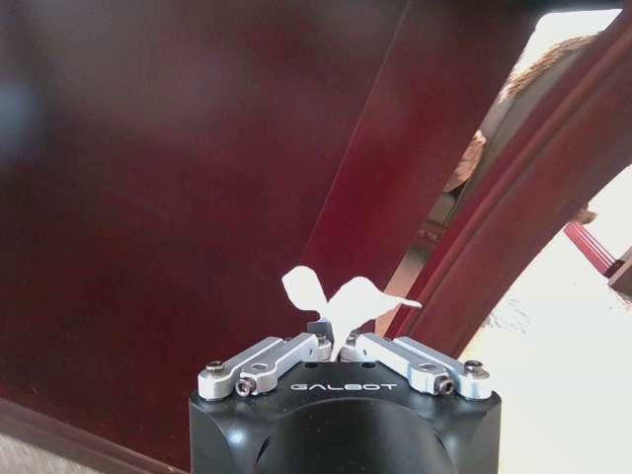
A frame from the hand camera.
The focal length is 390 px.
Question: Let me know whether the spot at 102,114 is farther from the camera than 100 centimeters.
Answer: no

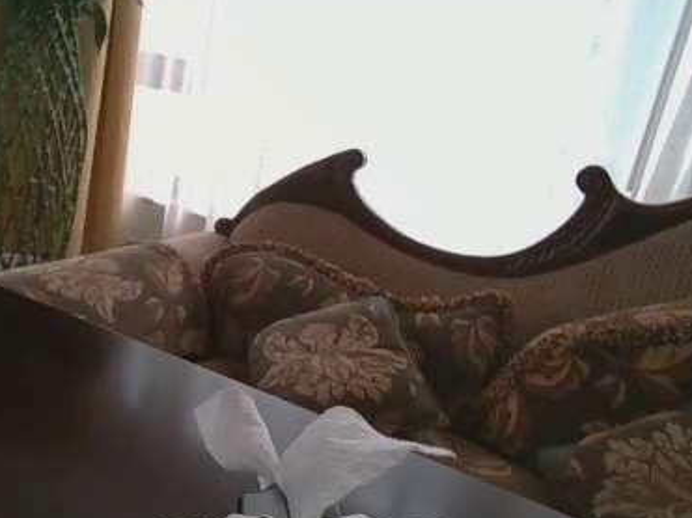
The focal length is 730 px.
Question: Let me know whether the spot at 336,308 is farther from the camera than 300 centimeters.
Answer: no

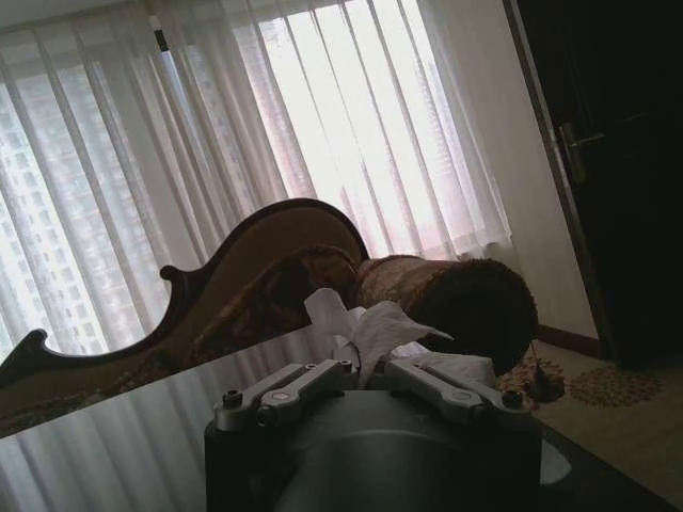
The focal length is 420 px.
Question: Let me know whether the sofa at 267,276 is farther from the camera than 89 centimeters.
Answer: yes

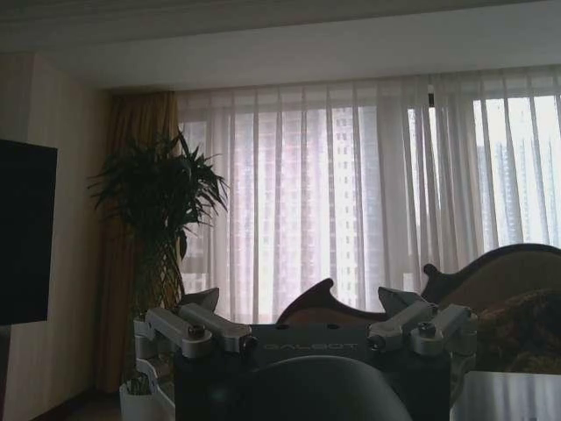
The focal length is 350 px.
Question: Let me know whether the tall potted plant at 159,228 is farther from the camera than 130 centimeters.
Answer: yes

